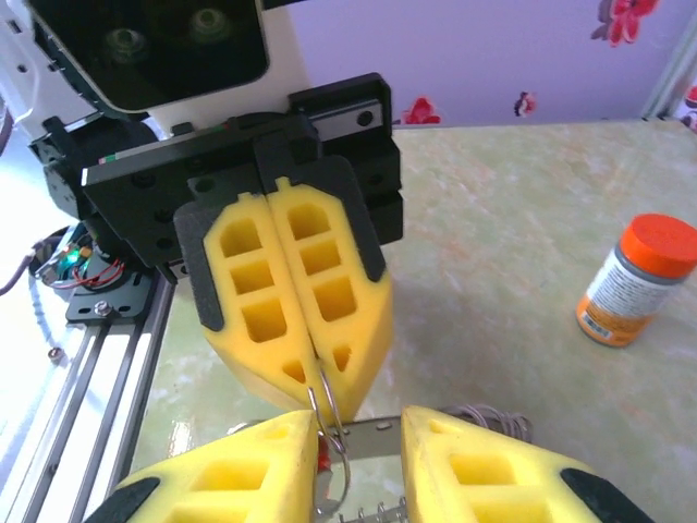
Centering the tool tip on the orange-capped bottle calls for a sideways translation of 8 inches right.
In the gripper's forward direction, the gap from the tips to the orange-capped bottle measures 8 inches.
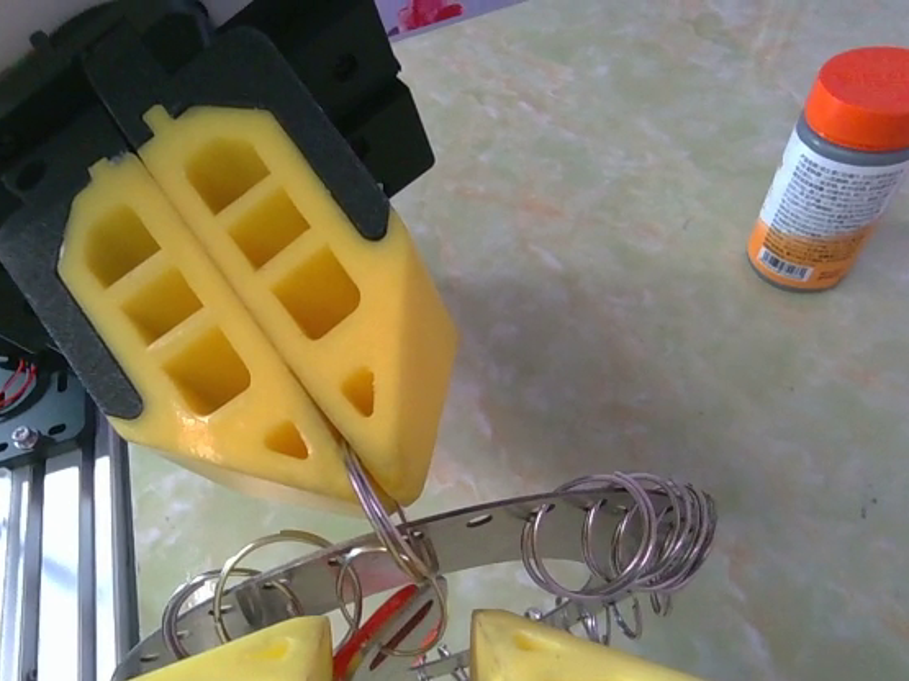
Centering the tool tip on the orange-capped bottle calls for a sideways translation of 8 inches right.
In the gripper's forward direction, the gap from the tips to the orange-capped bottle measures 9 inches.
